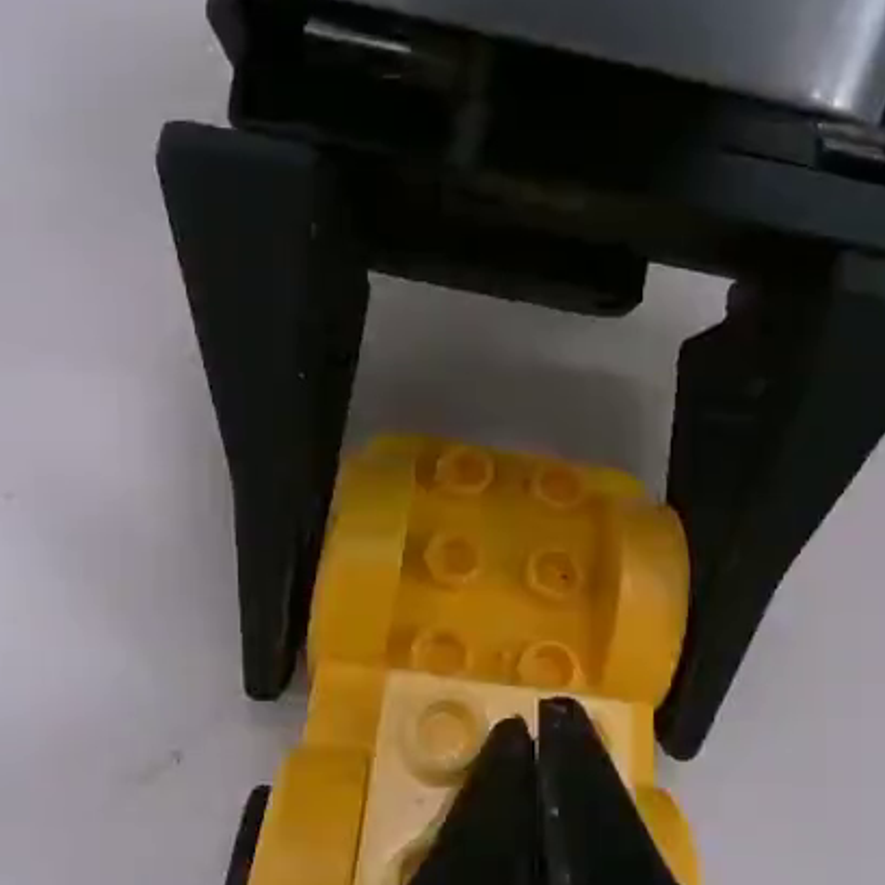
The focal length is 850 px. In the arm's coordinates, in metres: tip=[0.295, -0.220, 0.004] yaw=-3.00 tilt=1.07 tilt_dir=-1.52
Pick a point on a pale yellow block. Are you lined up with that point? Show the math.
Pale yellow block: pixel (440, 730)
Going straight down, the gripper lands at: (489, 834)
Offset right in the image ≈ -0.010 m
Offset up in the image ≈ 0.006 m
Image right, in the arm's axes = (cos(yaw), sin(yaw)) = (cos(-3.00), sin(-3.00)) = (-0.990, -0.141)
Image up, in the arm's axes = (-sin(yaw), cos(yaw)) = (0.141, -0.990)
Move = offset right * image right + offset up * image up = -0.010 * (-0.990, -0.141) + 0.006 * (0.141, -0.990) = (0.011, -0.005) m
Goal = tip + move = (0.295, -0.220) + (0.011, -0.005) = (0.306, -0.225) m
Length of the move = sqrt(0.011^2 + (-0.005)^2) = 0.012 m
Lined up (within 0.02 m)? 0.012 < 0.02, so yes
